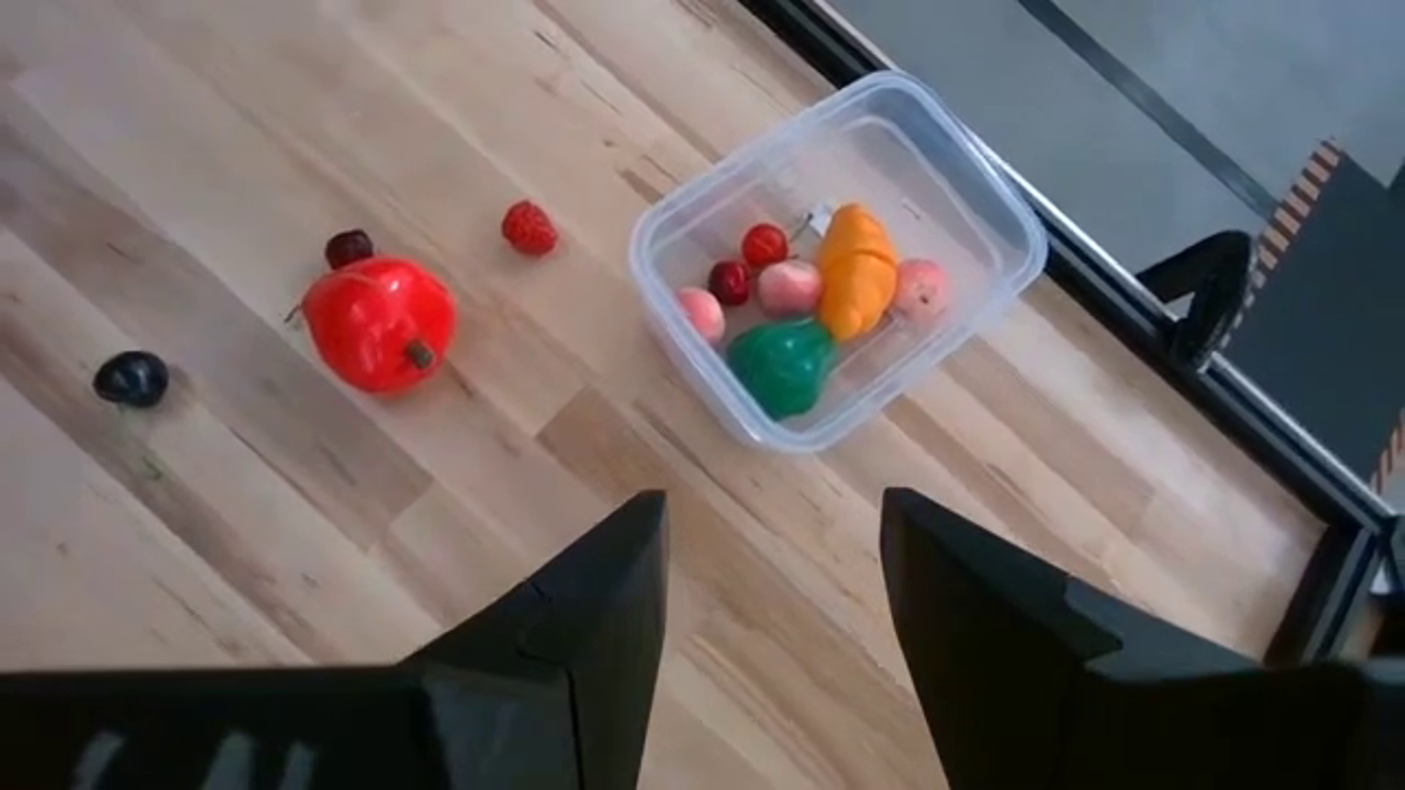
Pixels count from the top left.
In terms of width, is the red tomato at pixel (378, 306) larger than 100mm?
No.
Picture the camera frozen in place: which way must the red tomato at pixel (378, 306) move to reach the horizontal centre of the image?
Right.
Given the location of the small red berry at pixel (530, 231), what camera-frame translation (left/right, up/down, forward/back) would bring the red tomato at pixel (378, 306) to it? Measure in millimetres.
Right: 48mm, up: 44mm, forward: 57mm.
